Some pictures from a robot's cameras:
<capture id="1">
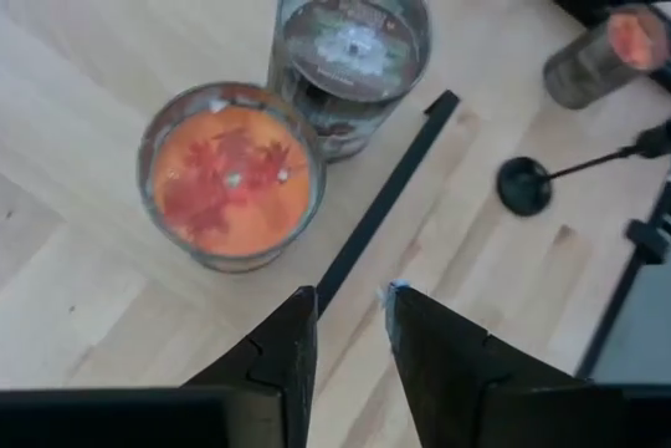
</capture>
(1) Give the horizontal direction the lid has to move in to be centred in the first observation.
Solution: Right
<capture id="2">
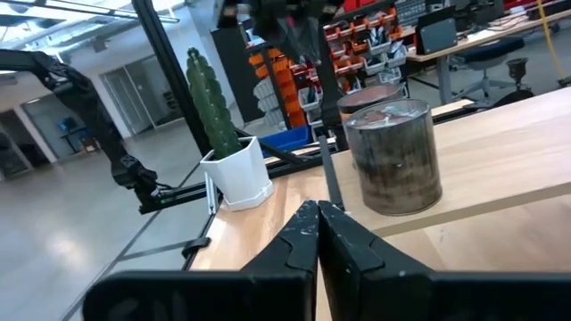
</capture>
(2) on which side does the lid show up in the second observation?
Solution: Right
